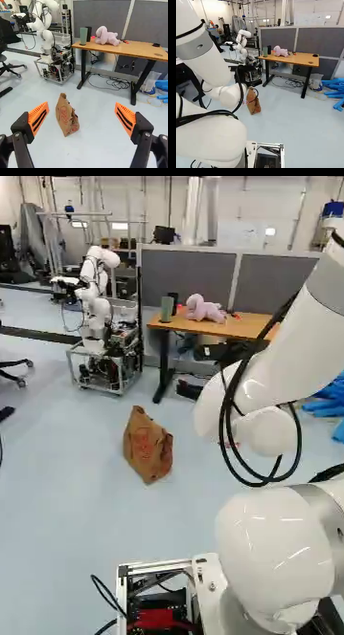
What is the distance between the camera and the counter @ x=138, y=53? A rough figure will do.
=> 90 cm.
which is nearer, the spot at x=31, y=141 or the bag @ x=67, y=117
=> The spot at x=31, y=141.
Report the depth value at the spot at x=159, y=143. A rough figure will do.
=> 10 cm.
